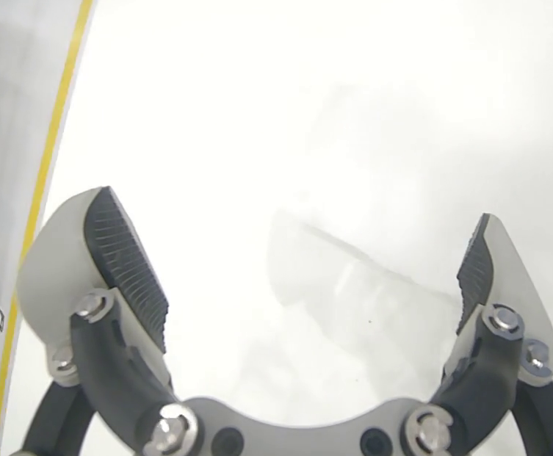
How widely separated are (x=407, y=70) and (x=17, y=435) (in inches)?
18.22

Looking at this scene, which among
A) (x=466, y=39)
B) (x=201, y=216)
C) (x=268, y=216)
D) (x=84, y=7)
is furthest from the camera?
(x=84, y=7)

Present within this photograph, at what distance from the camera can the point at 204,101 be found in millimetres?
209

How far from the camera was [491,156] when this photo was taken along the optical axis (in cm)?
12.9

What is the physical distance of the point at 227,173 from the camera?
0.665 feet

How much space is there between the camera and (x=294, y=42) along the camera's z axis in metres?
0.17

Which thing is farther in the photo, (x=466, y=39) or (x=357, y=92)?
(x=357, y=92)

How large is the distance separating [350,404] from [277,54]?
7.11 inches

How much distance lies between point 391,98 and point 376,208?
0.05m

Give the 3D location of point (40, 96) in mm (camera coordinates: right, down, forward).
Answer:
(-1204, -666, 1801)

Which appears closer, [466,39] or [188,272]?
[466,39]

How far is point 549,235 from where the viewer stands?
4.74 inches

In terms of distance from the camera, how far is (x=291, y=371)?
0.615ft

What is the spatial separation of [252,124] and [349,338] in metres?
0.12

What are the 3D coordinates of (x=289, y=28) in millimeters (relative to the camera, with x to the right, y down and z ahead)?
(6, -104, 175)

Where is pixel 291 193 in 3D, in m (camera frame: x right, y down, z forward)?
(0.008, -0.018, 0.180)

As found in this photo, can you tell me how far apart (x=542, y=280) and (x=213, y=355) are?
0.17 meters

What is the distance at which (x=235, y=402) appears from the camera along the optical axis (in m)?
0.21

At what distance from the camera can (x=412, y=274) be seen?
150mm

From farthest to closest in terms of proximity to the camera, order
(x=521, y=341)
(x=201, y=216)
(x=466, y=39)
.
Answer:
1. (x=201, y=216)
2. (x=466, y=39)
3. (x=521, y=341)

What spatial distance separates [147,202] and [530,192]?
218 millimetres

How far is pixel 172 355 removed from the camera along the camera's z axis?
0.774ft

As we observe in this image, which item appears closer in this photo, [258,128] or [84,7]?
[258,128]
